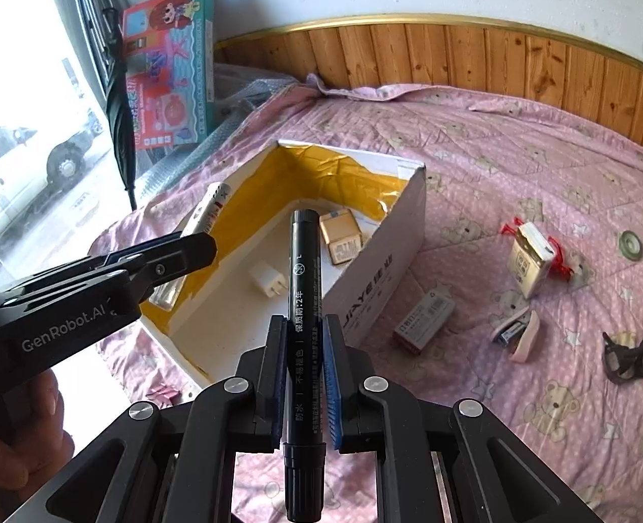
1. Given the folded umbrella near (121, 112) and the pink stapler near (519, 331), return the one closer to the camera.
the pink stapler
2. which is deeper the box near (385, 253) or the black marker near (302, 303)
the box
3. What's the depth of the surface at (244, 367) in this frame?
approx. 3.6 inches
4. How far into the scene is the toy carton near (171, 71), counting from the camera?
approx. 26.3 inches
